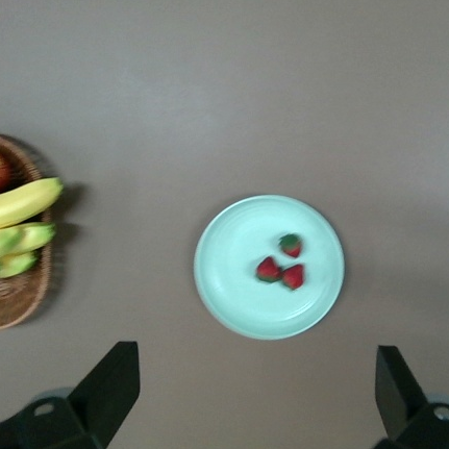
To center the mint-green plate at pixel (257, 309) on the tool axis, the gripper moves 27mm left and 106mm down.
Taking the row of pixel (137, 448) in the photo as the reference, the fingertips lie above it.
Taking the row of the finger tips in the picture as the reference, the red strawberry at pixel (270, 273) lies above it.
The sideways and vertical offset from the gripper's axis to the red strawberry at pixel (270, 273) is 8mm left and 46mm down.
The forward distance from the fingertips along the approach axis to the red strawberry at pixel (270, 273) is 369mm.
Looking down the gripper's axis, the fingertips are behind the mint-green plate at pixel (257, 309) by 399mm.
